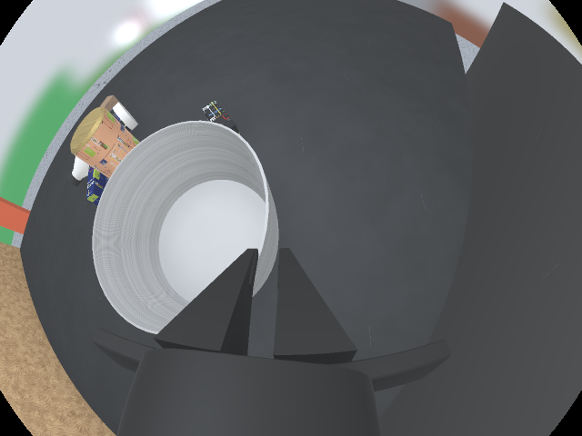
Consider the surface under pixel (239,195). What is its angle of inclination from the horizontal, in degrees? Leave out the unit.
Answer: 0
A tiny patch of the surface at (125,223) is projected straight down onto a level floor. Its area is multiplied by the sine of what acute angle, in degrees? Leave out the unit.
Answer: 2
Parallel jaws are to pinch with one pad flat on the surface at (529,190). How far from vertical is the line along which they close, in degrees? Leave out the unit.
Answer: 90
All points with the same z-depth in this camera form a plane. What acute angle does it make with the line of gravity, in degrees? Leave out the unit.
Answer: 73
